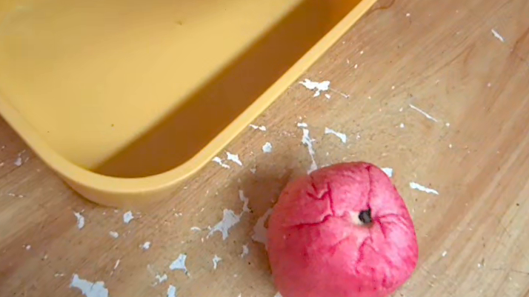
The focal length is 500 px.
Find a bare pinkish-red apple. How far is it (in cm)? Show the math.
Location: (338, 227)
Opposite edges: (269, 258), (412, 223)
Apparent size = √((412 − 269)² + (258 − 223)²) = 147 px
Real size ≈ 6.6 cm
Depth = focal length × real size ÷ apparent size = 500 × 6.6 ÷ 147 = 22.4 cm
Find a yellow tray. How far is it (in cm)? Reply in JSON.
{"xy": [127, 64], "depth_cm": 29.4}
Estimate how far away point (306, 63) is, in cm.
24.5
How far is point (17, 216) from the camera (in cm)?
24.8
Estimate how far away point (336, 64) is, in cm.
33.2
